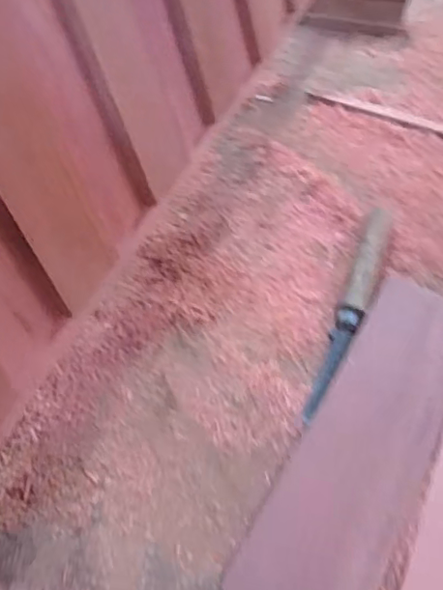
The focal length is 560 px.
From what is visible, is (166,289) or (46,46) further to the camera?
(166,289)

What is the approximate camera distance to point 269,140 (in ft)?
2.580

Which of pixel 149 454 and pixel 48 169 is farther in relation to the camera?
pixel 149 454

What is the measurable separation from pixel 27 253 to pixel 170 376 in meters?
0.214

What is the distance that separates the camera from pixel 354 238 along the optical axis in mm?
677

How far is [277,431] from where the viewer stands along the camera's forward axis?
0.524m

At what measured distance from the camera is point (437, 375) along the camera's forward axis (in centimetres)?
55.9

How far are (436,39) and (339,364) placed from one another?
731mm

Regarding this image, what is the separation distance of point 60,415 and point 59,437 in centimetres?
2.0

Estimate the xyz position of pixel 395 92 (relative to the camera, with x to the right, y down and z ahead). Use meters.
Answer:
(0.256, -0.311, 0.887)

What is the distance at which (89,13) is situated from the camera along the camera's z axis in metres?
0.409

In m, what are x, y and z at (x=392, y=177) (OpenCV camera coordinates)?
(0.212, -0.154, 0.756)

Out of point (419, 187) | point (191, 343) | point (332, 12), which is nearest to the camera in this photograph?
point (191, 343)

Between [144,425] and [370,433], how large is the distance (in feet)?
0.646

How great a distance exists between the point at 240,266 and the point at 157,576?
0.327 m

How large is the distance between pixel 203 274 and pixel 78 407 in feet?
0.663

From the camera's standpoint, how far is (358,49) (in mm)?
971

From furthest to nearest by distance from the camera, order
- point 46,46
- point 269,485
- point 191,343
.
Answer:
1. point 191,343
2. point 269,485
3. point 46,46

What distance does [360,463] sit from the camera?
0.505 meters

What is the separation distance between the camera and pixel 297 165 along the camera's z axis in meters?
0.751

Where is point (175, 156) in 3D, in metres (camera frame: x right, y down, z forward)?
(-0.048, -0.137, 0.546)

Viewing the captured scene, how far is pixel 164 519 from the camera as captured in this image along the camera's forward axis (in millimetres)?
469

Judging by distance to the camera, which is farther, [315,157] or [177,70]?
[315,157]
